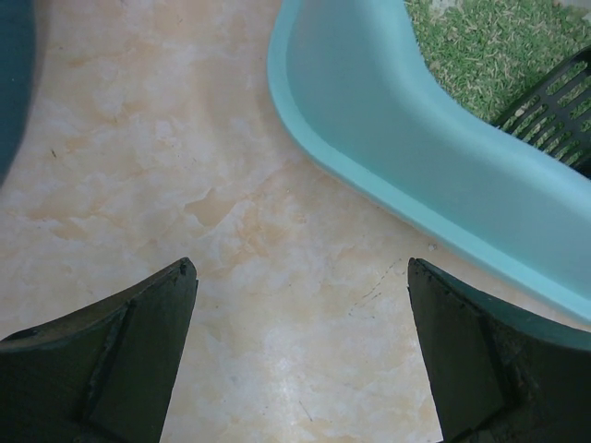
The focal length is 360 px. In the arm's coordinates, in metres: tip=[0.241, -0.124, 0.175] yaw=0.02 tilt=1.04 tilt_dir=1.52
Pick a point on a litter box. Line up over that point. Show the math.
Litter box: at (357, 97)
Spot straight below the gripper: (282, 276)
Offset right in the picture ≈ 0.038 m
Offset up in the picture ≈ 0.101 m
Picture right, in the arm's axes = (cos(yaw), sin(yaw)) = (cos(0.02), sin(0.02)) = (1.000, 0.020)
Picture up, in the arm's axes = (-sin(yaw), cos(yaw)) = (-0.020, 1.000)
Move = offset right · picture right + offset up · picture up = 0.038 · (1.000, 0.020) + 0.101 · (-0.020, 1.000) = (0.036, 0.102) m
New position = tip + move = (0.241, -0.124) + (0.036, 0.102) = (0.277, -0.022) m
Length of the move = √(0.036² + 0.102²) = 0.108 m
Already lined up (within 0.02 m)? 0.108 ≥ 0.02, so no
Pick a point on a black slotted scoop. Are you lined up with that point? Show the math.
Black slotted scoop: at (550, 117)
Spot straight below the gripper: (282, 276)
Offset right in the picture ≈ 0.247 m
Offset up in the picture ≈ 0.144 m
Picture right, in the arm's axes = (cos(yaw), sin(yaw)) = (cos(0.02), sin(0.02)) = (1.000, 0.020)
Picture up, in the arm's axes = (-sin(yaw), cos(yaw)) = (-0.020, 1.000)
Move = offset right · picture right + offset up · picture up = 0.247 · (1.000, 0.020) + 0.144 · (-0.020, 1.000) = (0.244, 0.149) m
New position = tip + move = (0.241, -0.124) + (0.244, 0.149) = (0.485, 0.025) m
Length of the move = √(0.244² + 0.149²) = 0.286 m
Lined up (within 0.02 m)? 0.286 ≥ 0.02, so no
